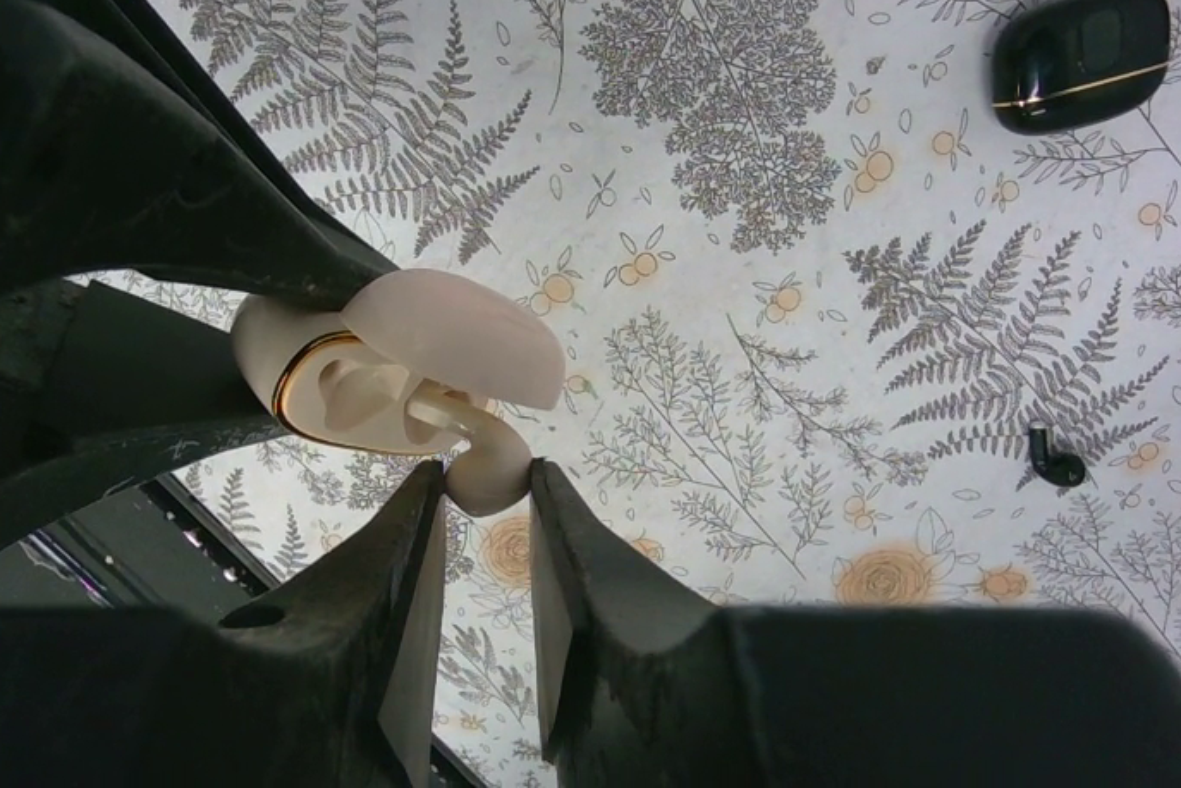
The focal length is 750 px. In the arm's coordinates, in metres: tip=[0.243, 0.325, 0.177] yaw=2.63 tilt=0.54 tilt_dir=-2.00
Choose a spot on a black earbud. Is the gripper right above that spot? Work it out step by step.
Black earbud: at (1058, 465)
Where the gripper would land: (486, 474)
Offset right in the picture ≈ 0.233 m
Offset up in the picture ≈ -0.074 m
Picture right, in the arm's axes = (cos(yaw), sin(yaw)) = (cos(2.63), sin(2.63)) = (-0.872, 0.490)
Picture up, in the arm's axes = (-sin(yaw), cos(yaw)) = (-0.490, -0.872)
Move = offset right × picture right + offset up × picture up = 0.233 × (-0.872, 0.490) + (-0.074) × (-0.490, -0.872) = (-0.167, 0.179) m
New position = tip + move = (0.243, 0.325) + (-0.167, 0.179) = (0.076, 0.504) m
Length of the move = √((-0.167)² + 0.179²) = 0.245 m
Lined up (within 0.02 m)? 0.245 ≥ 0.02, so no
